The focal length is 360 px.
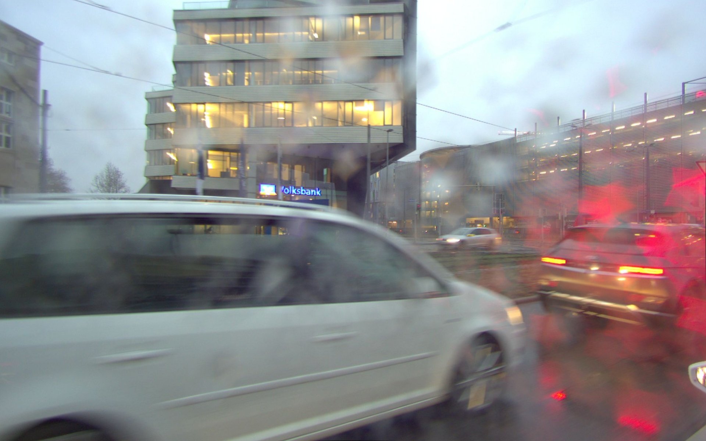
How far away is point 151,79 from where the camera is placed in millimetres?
1738

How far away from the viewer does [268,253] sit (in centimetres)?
222

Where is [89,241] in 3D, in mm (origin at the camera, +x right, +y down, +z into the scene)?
(-1287, 85, 1748)

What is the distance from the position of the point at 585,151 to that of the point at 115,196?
87378mm

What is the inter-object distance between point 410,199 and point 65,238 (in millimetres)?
28618

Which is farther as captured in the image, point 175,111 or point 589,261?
point 589,261

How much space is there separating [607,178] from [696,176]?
6412 centimetres

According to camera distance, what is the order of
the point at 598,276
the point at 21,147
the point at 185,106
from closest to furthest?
the point at 185,106, the point at 598,276, the point at 21,147

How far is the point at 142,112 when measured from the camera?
1968 millimetres

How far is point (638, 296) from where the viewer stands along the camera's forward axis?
4.71 metres

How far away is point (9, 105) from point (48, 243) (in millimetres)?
36963

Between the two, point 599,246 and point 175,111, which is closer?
point 175,111

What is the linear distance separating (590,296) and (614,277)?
0.39 m

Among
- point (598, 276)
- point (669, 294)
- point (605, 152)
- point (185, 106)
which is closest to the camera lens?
point (185, 106)

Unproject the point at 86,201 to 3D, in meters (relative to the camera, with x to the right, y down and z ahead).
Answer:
(-1.38, -0.11, 1.86)

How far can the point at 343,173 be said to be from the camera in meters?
41.9

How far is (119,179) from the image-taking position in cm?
191

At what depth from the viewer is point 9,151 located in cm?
2750

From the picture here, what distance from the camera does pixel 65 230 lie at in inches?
69.6

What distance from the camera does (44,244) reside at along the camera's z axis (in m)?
1.73

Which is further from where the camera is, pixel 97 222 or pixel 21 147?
pixel 21 147

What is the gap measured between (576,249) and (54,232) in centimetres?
598

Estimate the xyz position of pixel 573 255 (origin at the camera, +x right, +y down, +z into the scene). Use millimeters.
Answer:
(3210, 459, 5328)
